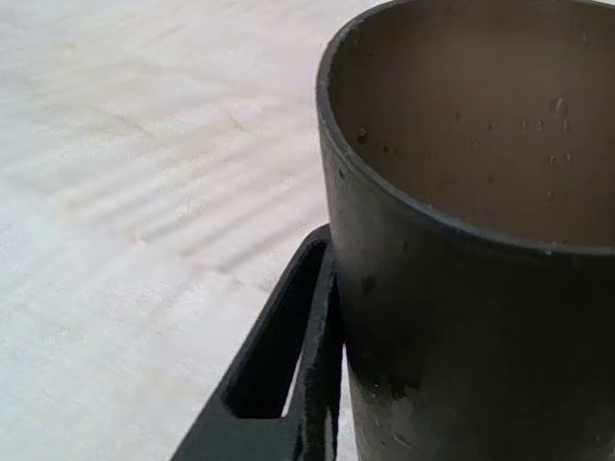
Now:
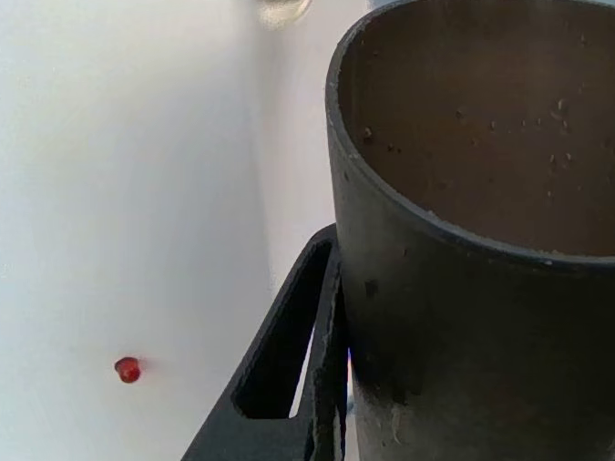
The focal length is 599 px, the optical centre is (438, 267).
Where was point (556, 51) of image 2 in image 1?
moved
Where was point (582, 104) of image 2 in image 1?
moved
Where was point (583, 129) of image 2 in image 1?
moved
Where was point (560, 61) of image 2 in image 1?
moved
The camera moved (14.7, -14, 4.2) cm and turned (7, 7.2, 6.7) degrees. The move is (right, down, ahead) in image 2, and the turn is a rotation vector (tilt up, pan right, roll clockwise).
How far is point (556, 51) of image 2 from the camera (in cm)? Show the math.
In image 1: it moved, so can't triangulate
Depth ≈ 13.3 cm
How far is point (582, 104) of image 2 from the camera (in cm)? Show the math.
In image 1: it moved, so can't triangulate
Depth ≈ 13.7 cm
